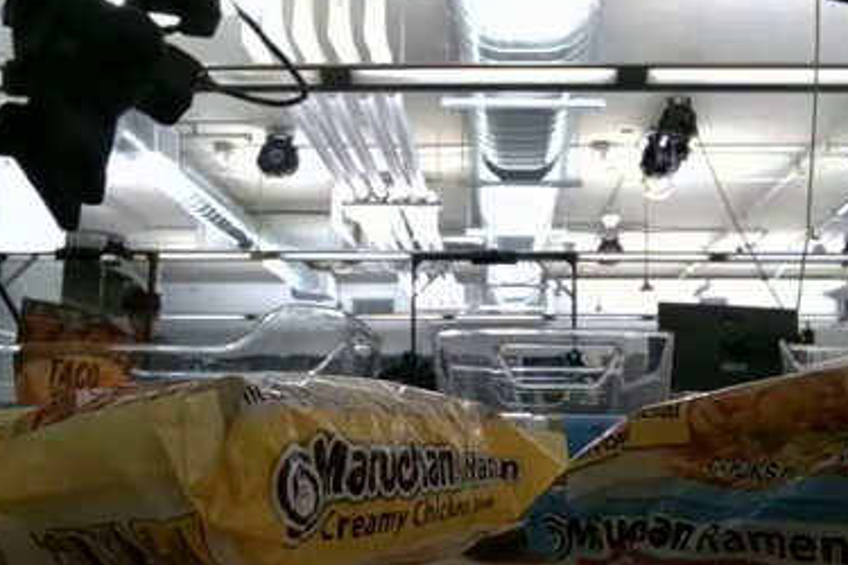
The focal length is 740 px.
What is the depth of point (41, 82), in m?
0.43
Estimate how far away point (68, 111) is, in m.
0.44
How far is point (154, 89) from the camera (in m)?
0.51
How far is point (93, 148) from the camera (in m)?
0.45
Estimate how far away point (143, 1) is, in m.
0.52
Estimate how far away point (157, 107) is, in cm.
53.3
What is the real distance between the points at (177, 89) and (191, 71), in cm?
2.0
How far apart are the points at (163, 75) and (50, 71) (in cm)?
9.3
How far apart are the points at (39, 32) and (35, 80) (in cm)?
3.1
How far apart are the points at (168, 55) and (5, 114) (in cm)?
12.0
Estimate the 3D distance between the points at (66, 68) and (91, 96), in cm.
2.8
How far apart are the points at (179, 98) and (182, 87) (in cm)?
0.9
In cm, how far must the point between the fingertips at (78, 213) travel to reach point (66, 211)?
2.8
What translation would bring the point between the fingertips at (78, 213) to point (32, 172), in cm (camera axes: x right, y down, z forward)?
-3.7, -3.0, 1.3
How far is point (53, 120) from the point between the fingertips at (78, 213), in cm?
6.2
